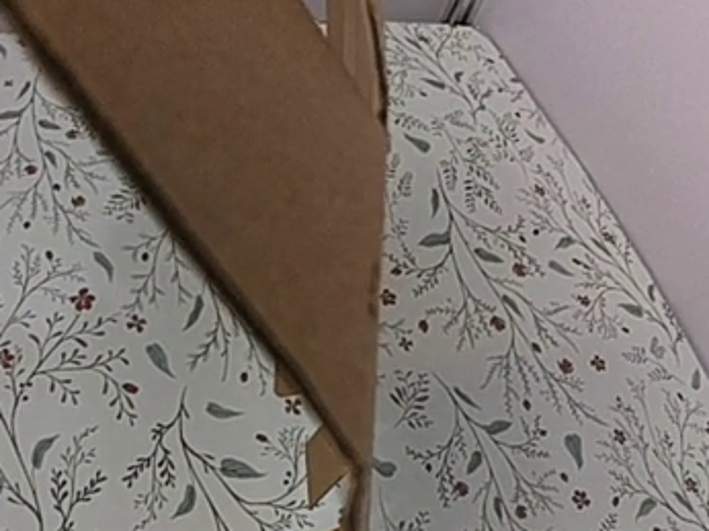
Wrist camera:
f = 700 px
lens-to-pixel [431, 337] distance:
58.2 cm.
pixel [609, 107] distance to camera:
74.9 cm.
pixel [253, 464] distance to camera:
47.0 cm.
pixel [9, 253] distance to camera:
50.7 cm.
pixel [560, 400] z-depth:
58.4 cm.
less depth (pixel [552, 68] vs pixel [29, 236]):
Pixel [29, 236].
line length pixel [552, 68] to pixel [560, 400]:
43.8 cm.
